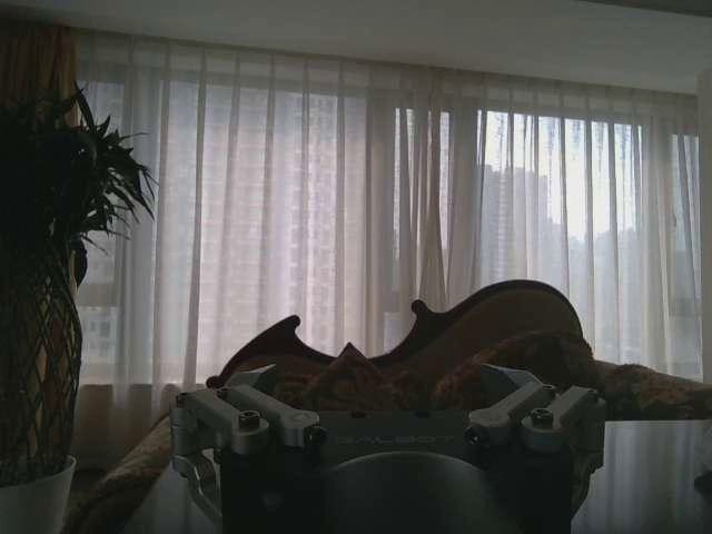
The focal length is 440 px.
- How far from the camera would you say point (674, 77) is? Tell me briefly.
- It's roughly 2.44 metres from the lens.
- How far from the camera would you say point (672, 57) is? Tell me briefly.
- It's roughly 2.20 metres from the lens.
- How far from the camera would you say point (431, 42) is? Tell me briefly.
- It's roughly 2.18 metres from the lens.
- How far from the camera would you say point (408, 36) is? Tell me briefly.
- It's roughly 2.12 metres from the lens.
- How far from the camera would you say point (423, 240) is? Tell me briefly.
- It's roughly 2.57 metres from the lens.
- How far from the camera would you say point (340, 45) is? Tell me briefly.
- It's roughly 2.25 metres from the lens.
- Estimate the distance between the camera and point (263, 35). Tell me briefly.
- Point (263, 35) sits about 2.18 metres away.
